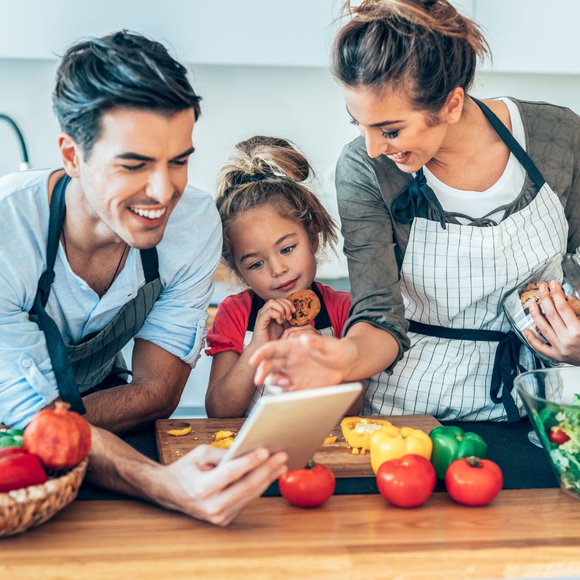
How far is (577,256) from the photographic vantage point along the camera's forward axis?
5.02 ft

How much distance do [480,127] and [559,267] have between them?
390mm

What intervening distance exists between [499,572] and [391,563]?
0.51ft

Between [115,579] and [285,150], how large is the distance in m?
1.34

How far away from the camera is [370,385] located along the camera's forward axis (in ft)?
5.98

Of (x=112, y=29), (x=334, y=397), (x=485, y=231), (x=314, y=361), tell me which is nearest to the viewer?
(x=334, y=397)

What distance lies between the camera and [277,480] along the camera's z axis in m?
1.29

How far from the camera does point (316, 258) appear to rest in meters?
2.27

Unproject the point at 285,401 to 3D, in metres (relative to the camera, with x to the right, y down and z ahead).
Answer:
(-0.01, 0.15, 1.01)

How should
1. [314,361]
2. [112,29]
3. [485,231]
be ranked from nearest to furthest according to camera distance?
[314,361]
[485,231]
[112,29]

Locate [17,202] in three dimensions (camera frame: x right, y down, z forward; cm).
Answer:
(-57, -18, 152)

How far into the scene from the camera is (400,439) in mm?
1298

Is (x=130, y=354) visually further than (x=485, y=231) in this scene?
Yes

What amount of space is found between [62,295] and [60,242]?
4.6 inches

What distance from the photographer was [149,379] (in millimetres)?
1715

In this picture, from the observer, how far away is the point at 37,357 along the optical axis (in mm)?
1448

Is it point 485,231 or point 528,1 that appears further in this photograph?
point 528,1

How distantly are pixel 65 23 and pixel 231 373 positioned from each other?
5.12ft

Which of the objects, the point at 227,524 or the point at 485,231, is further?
the point at 485,231

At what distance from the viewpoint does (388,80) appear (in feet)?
4.77

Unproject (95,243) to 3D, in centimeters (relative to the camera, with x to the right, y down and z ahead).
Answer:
(-43, -10, 163)

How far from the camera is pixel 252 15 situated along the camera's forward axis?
2.69 metres

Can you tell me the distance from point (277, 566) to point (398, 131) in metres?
0.90
